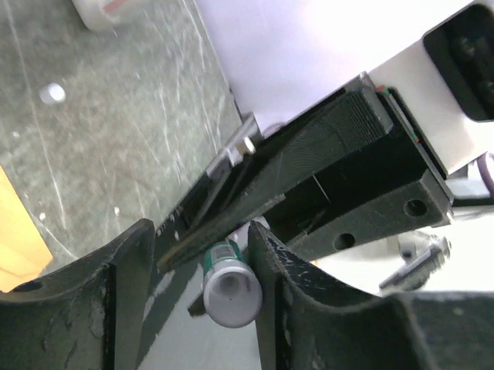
Tell me whether the small white cap @ x=52, y=92 sits left of the fingers. Format: JSON
Answer:
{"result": true}
How much reach is still needed along the approach axis to get level with the small white cap @ x=52, y=92 (centimeters)? A rough figure will do. Format: JSON
Answer:
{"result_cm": 24}
